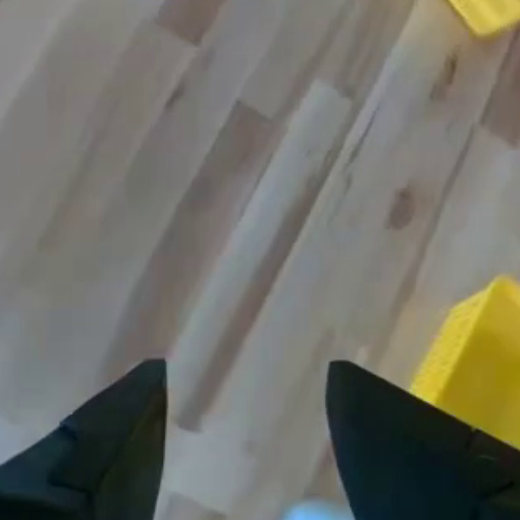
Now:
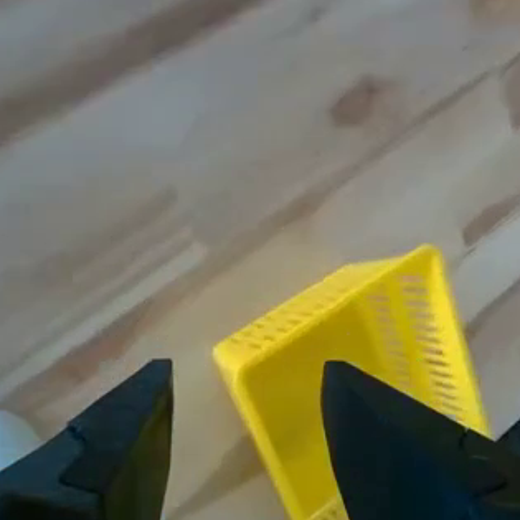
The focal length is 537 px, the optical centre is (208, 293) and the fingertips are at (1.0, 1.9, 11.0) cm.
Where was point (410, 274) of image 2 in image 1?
[498, 297]
